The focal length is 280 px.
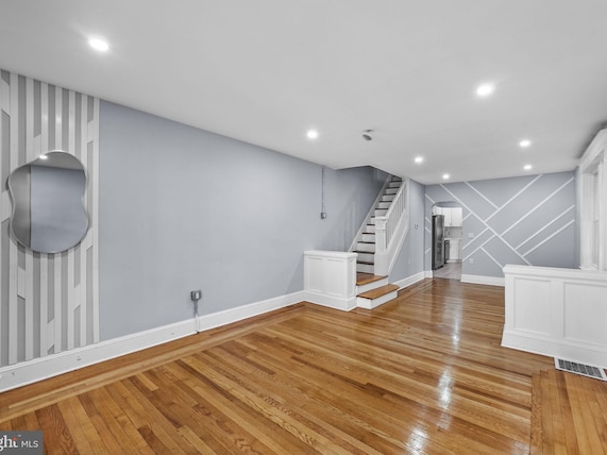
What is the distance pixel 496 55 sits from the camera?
6.36ft

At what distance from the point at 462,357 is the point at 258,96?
3342mm

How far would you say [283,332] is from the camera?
11.7 feet

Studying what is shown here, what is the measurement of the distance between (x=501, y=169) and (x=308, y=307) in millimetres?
4721

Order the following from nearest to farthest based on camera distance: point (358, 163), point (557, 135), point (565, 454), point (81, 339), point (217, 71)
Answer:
point (565, 454) < point (217, 71) < point (81, 339) < point (557, 135) < point (358, 163)

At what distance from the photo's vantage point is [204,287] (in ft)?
11.9

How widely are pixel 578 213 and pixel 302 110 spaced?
555 centimetres

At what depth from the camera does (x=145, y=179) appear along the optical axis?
3.09 m

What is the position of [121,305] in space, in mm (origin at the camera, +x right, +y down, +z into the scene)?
(-1880, 810, 2924)

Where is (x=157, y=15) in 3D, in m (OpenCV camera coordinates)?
(-0.86, -1.25, 1.66)

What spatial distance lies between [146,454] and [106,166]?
2.50 metres

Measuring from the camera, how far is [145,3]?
1573 mm

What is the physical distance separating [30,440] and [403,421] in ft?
7.84

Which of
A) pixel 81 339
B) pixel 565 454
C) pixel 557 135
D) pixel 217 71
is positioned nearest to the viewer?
pixel 565 454

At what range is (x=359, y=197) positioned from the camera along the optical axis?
21.5ft

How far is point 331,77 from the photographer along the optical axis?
90.2 inches

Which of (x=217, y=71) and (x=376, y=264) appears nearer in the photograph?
(x=217, y=71)

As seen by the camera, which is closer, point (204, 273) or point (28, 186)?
point (28, 186)

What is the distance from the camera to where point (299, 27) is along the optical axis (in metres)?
1.73

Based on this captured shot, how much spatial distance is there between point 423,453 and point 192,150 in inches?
143

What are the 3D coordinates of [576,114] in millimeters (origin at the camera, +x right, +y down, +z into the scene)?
(2884, -1193, 2863)

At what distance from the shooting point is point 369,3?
5.01ft

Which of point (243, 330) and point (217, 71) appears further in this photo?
point (243, 330)
